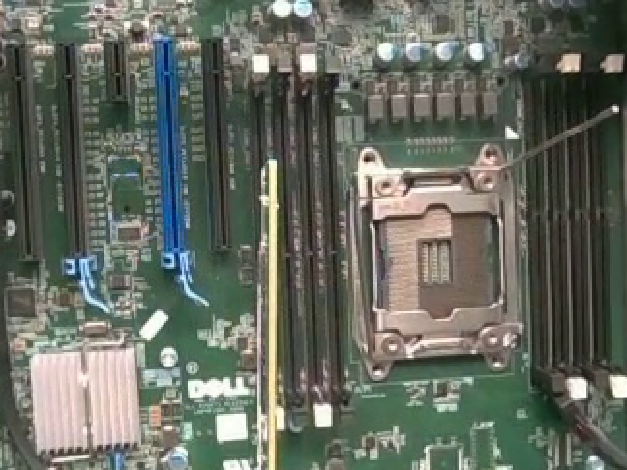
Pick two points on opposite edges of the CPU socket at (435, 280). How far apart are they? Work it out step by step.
Real size ≈ 8.3 cm
Endpoints: (430, 169), (439, 357)
Size in the image = √((439 - 430)² + (357 - 169)²) = 188 px
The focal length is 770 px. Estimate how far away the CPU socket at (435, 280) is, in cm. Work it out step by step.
Distance = focal length × real size / size in the image = 770 × 8.3 / 188 = 34.0 cm
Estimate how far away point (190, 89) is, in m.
0.33
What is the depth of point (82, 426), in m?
0.32
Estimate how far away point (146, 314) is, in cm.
33.1
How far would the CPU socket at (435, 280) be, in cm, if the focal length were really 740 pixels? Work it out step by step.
Distance = focal length × real size / size in the image = 740 × 8.3 / 188 = 32.7 cm
